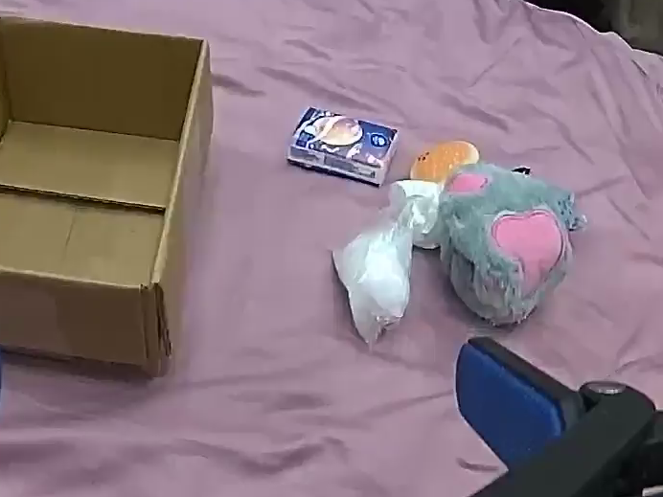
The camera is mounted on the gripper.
In this image, the depth of the purple bedsheet @ (273, 427) is roughly 35.8cm.
From the lens, the grey plush toy @ (502, 228) is about 37.6cm away.
The longest measurement of the blue tissue pack @ (331, 142) is around 7.1cm.
The distance of the purple bedsheet @ (273, 427) from the blue tissue pack @ (331, 142) is about 21.5cm.
The brown cardboard box @ (38, 211) and the grey plush toy @ (502, 228) sit about 28.5cm from each other.
